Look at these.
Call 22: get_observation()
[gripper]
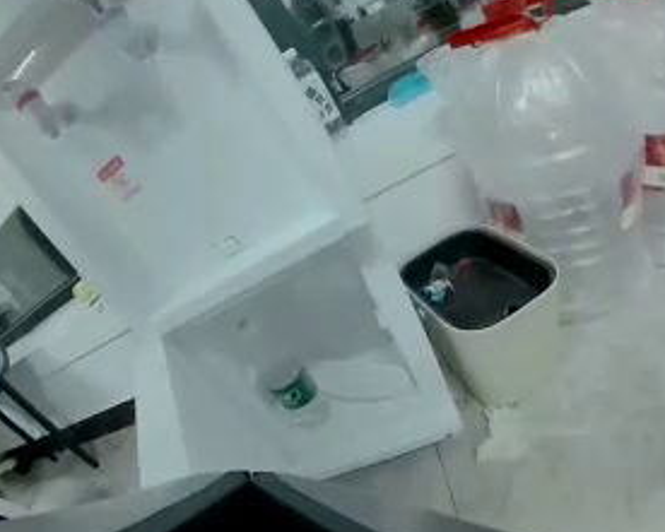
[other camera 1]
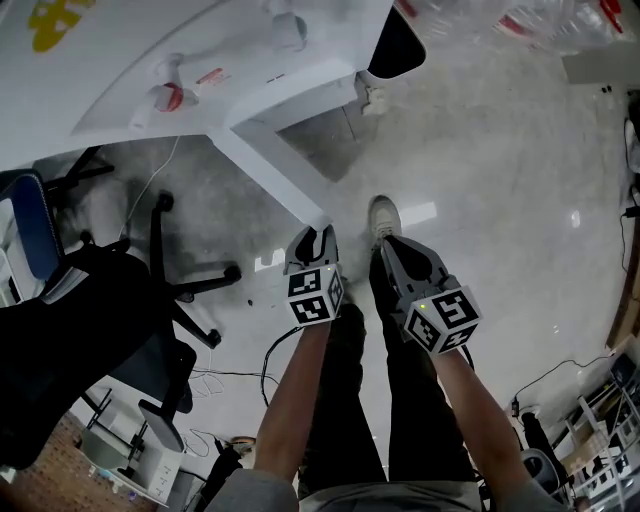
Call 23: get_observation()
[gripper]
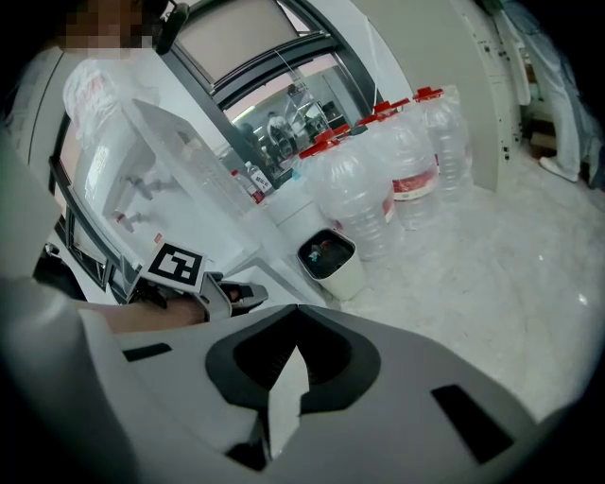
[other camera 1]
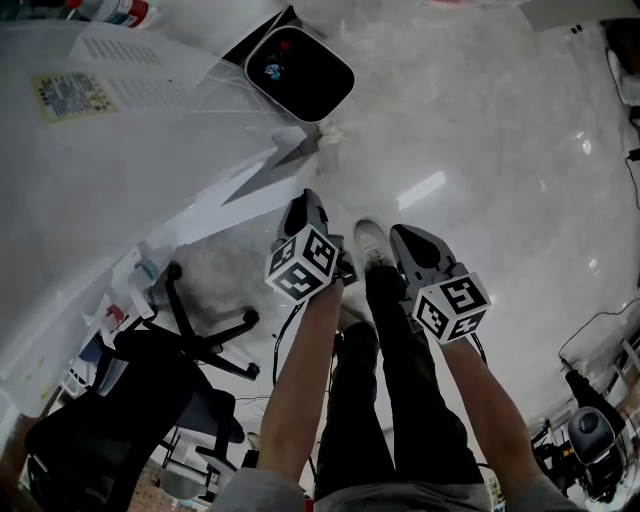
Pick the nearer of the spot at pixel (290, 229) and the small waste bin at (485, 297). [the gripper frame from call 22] The spot at pixel (290, 229)
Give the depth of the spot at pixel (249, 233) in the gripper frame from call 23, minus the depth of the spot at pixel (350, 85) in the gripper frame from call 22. -704 mm
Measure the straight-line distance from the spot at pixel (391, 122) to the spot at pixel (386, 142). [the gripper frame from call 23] 87 mm
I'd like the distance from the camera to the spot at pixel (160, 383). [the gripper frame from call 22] 337 mm
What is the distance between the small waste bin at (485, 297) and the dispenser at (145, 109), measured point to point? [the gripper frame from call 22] 533 mm
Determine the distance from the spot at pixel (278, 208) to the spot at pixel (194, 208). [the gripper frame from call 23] 415 mm
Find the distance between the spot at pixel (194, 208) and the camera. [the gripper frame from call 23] 255 mm
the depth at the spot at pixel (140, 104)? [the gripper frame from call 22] 297 mm
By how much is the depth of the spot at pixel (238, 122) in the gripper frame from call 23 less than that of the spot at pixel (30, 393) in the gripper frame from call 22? 123 mm
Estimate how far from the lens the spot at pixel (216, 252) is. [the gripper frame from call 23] 314 mm
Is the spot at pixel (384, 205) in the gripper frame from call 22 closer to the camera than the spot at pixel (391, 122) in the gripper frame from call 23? No
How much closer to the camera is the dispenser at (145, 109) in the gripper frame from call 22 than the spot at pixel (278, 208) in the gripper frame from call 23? 347 mm
